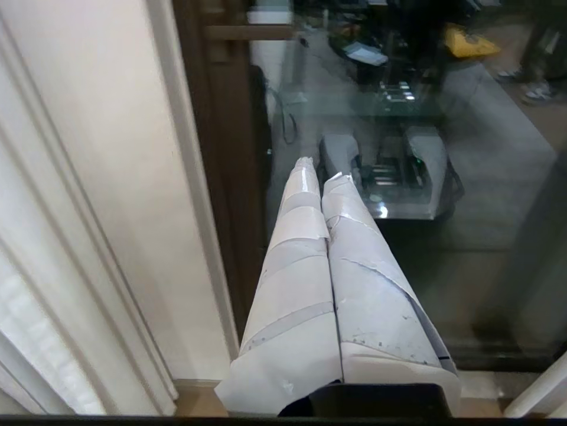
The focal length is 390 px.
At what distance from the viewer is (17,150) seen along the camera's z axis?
53.6cm

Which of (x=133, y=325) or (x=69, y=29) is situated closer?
(x=69, y=29)

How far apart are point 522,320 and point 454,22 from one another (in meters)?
0.940

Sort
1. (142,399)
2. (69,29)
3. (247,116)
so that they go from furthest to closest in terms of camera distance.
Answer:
(142,399), (247,116), (69,29)

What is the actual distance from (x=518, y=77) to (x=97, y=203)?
75.6 cm

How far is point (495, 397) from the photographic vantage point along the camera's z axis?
3.833 feet

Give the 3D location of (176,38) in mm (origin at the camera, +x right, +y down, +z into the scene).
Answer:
(-161, -261, 579)

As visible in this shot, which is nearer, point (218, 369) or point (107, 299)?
point (107, 299)

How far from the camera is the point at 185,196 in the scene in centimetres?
70.3

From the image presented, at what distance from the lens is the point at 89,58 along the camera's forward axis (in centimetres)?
52.6

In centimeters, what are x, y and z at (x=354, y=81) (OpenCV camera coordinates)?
(11.7, -21.6, 64.1)

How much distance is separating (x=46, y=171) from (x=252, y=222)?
0.413 meters

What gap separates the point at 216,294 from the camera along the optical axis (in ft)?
3.080

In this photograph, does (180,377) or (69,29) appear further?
(180,377)

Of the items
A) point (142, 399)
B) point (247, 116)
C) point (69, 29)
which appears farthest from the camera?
point (142, 399)

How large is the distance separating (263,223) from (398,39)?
0.464 m

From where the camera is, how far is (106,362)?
2.613ft

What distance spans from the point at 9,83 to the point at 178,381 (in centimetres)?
101.6

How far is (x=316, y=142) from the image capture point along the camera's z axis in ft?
2.401

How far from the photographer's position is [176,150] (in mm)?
637

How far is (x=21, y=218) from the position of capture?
1.831ft

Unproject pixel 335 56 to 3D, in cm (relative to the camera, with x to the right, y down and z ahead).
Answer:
(8.1, -24.7, 61.3)
